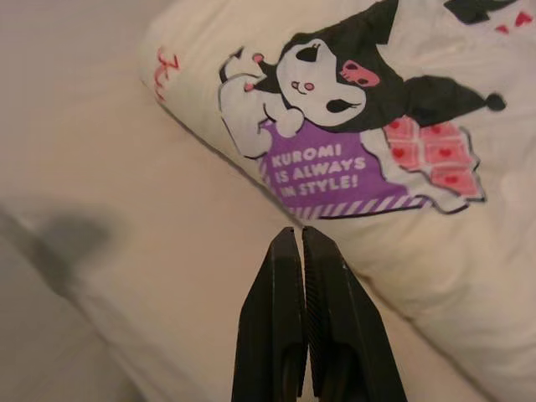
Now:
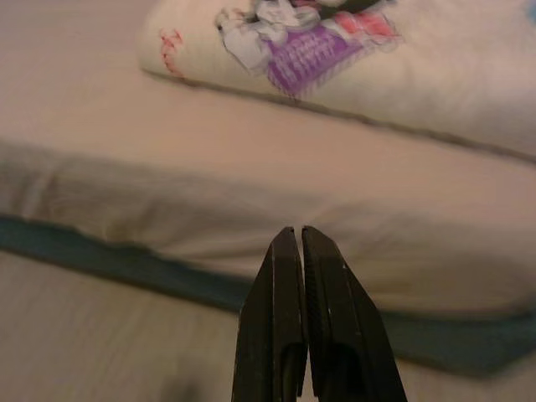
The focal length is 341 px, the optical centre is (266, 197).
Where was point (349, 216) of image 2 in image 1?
out of view
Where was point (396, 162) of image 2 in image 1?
out of view
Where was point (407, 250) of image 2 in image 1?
out of view
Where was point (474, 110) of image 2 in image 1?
out of view
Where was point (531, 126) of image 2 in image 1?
out of view
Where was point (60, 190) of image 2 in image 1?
out of view
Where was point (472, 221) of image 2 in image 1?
out of view
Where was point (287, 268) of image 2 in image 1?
on the gripper
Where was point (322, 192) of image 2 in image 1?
out of view
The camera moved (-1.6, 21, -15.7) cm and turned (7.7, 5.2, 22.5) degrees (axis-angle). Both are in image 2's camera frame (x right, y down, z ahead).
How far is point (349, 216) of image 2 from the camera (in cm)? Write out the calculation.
Same point in image 1: out of view, so can't triangulate
Estimated depth ≈ 36.4 cm
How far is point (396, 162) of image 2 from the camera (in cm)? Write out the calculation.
Same point in image 1: out of view, so can't triangulate
Estimated depth ≈ 35.7 cm
